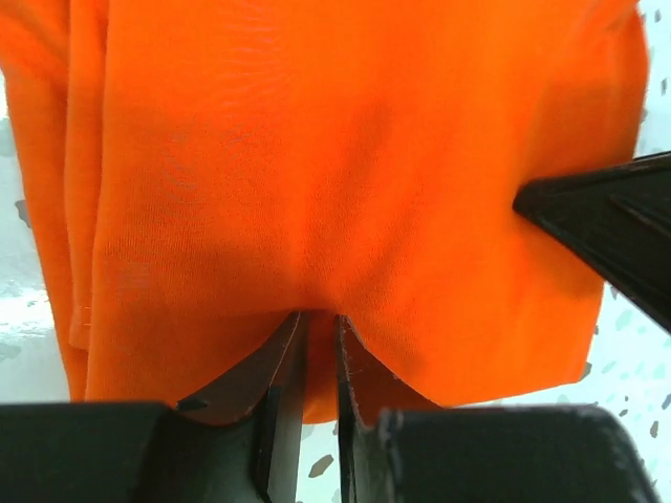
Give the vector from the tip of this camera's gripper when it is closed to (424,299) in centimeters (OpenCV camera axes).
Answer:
(4.1, -0.7, 1.5)

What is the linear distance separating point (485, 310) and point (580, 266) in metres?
0.057

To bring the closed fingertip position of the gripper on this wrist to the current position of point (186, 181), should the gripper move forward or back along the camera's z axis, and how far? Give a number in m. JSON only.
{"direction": "back", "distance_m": 0.026}

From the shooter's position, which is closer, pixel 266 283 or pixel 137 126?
pixel 137 126

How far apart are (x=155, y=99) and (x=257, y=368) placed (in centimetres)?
8.2

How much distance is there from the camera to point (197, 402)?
0.072 metres

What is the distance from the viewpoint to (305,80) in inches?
5.25

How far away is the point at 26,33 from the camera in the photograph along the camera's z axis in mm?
109

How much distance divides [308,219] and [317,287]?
2.5cm

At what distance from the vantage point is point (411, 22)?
0.473 feet

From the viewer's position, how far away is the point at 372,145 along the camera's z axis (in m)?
0.146

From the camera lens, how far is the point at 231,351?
13.8 cm

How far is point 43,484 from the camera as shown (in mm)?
29

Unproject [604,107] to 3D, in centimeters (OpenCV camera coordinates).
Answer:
(11.9, -6.7, 18.4)

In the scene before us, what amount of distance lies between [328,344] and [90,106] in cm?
10.7

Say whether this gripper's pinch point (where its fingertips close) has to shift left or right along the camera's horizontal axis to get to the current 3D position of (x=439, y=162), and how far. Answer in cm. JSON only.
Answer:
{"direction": "right", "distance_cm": 4.6}

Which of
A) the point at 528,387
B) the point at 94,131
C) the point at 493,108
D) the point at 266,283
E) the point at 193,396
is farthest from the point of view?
the point at 528,387

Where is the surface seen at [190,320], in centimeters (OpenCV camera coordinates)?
(-4.8, 2.1, 12.9)

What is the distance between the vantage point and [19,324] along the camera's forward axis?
129mm

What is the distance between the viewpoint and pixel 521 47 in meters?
0.164

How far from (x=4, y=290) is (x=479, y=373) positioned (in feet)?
0.591

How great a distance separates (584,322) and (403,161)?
12.8 centimetres

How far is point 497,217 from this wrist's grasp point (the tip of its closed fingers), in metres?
0.087

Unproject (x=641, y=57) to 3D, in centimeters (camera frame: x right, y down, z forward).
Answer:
(14.0, -9.2, 18.9)

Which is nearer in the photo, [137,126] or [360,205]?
[137,126]

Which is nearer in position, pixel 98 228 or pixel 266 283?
pixel 98 228

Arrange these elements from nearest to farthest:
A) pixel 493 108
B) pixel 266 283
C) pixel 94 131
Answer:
1. pixel 94 131
2. pixel 266 283
3. pixel 493 108
